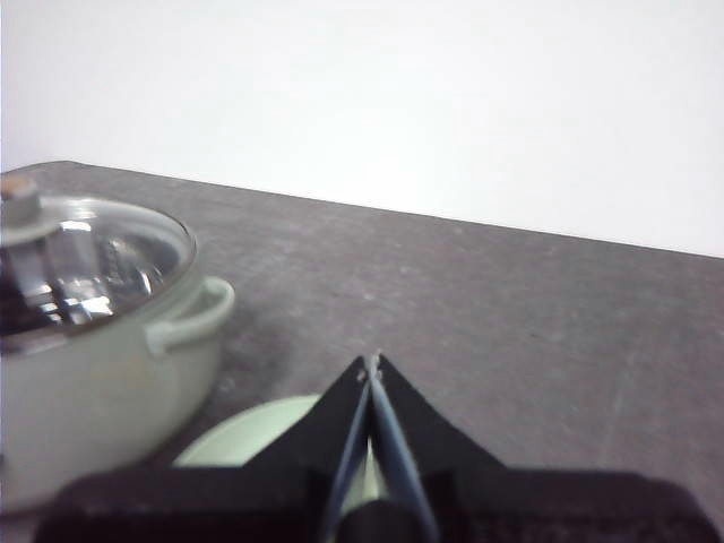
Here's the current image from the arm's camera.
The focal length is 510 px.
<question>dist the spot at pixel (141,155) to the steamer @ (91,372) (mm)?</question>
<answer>829 mm</answer>
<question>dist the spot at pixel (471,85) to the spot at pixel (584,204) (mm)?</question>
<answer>238 mm</answer>
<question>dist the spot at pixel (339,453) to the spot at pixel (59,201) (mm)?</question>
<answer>466 mm</answer>
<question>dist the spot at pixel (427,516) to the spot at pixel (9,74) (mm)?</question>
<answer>1330 mm</answer>
